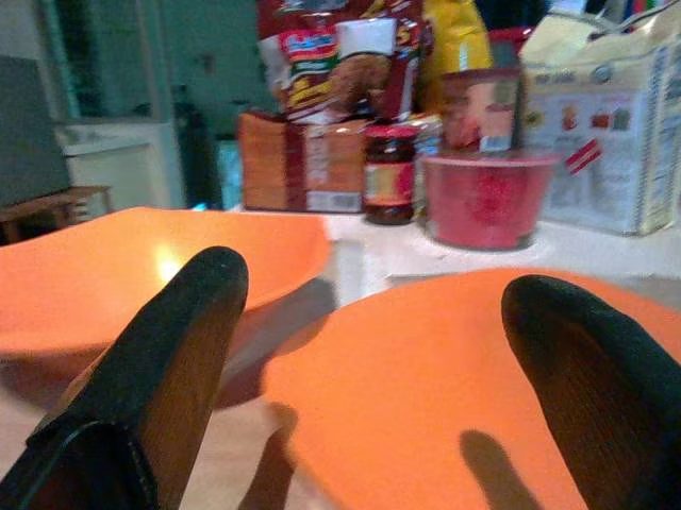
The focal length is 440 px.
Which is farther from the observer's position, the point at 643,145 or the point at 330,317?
the point at 643,145

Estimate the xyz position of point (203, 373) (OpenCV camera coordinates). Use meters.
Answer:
(-0.026, 0.022, 0.076)

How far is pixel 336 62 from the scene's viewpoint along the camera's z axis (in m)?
0.49

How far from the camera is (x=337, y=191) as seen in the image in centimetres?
53.8

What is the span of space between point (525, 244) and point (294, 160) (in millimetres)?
287

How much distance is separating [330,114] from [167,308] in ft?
1.57

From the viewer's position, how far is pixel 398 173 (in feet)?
1.56

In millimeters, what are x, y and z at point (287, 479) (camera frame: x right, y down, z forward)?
(-22, 84, 158)

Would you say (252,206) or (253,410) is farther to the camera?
(252,206)

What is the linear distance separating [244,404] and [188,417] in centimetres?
13.6

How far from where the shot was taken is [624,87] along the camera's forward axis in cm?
39.0

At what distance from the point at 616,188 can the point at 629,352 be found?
0.43 metres

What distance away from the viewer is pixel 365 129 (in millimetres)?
494

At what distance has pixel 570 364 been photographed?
0.08 metres

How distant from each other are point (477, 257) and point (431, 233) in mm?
62

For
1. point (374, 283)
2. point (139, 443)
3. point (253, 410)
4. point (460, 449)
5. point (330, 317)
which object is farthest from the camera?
point (374, 283)

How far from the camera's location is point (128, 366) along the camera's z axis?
0.197 feet

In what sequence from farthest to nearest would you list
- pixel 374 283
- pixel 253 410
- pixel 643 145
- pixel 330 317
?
pixel 643 145
pixel 374 283
pixel 330 317
pixel 253 410

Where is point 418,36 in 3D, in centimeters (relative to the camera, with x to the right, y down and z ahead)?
(8.1, -24.7, 48.4)

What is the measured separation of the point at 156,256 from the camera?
11.28 inches

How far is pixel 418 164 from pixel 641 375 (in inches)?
17.41

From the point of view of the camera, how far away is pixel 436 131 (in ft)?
1.65

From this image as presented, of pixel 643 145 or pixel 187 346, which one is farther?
pixel 643 145
